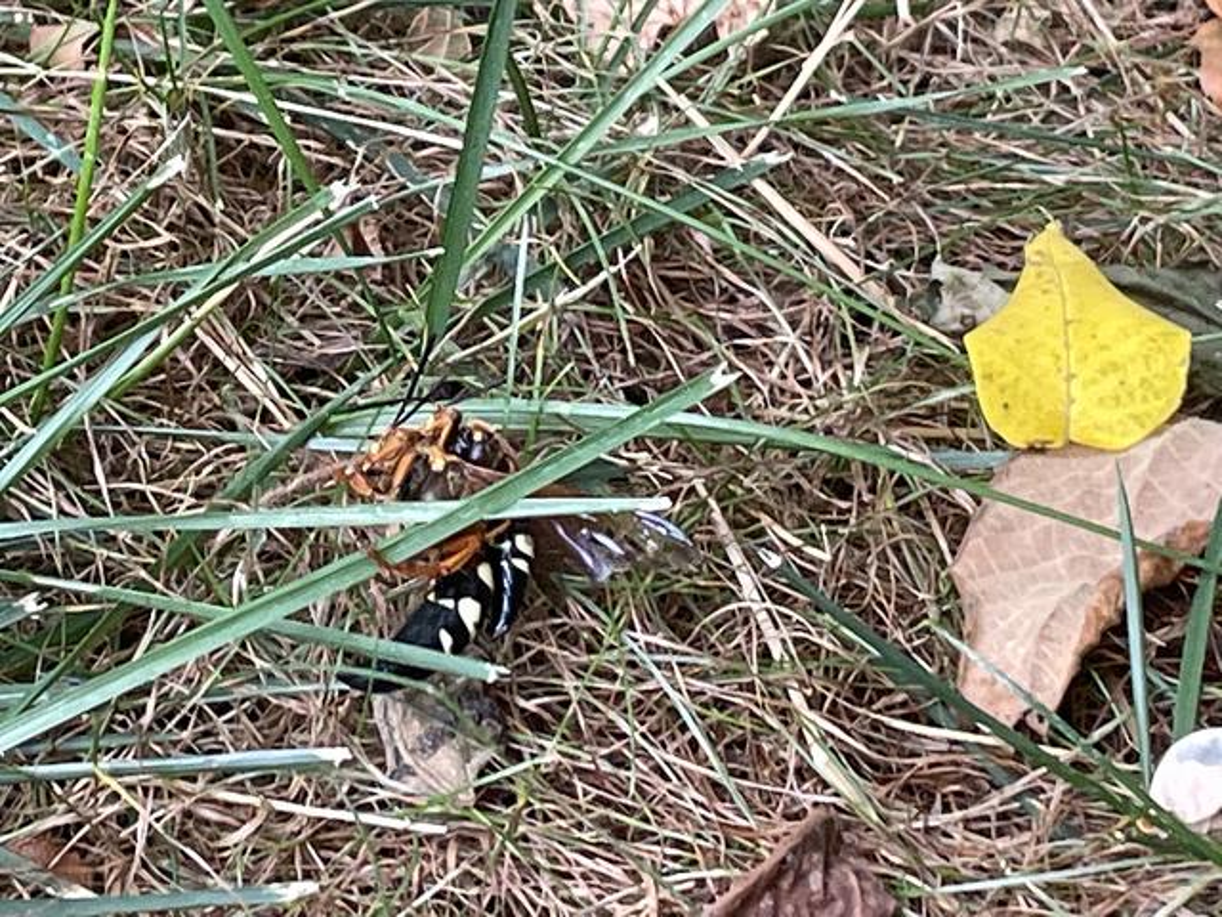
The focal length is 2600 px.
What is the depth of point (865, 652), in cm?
33.5
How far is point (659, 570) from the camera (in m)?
0.337
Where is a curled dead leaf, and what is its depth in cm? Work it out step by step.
Pixel: (438, 742)
Endpoints: (379, 734), (495, 746)
Span in the image = sqrt((495 - 379)^2 + (746 - 734)^2) = 117 px
Physical span: about 1.5 cm
Depth = focal length * physical span / span in the image = 2600 * 1.5 / 117 = 33.3 cm
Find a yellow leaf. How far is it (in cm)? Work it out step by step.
Pixel: (1075, 356)
Endpoints: (999, 312), (1171, 413)
Span in the image = sqrt((1171 - 999)^2 + (413 - 312)^2) = 199 px
Physical span: about 2.5 cm
Depth = focal length * physical span / span in the image = 2600 * 2.5 / 199 = 32.7 cm
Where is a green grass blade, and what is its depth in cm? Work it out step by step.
Pixel: (1135, 629)
Endpoints: (1119, 469), (1146, 786)
Span in the image = sqrt((1146 - 1119)^2 + (786 - 469)^2) = 318 px
Physical span: about 3.9 cm
Depth = focal length * physical span / span in the image = 2600 * 3.9 / 318 = 31.9 cm
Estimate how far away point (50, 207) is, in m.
0.357
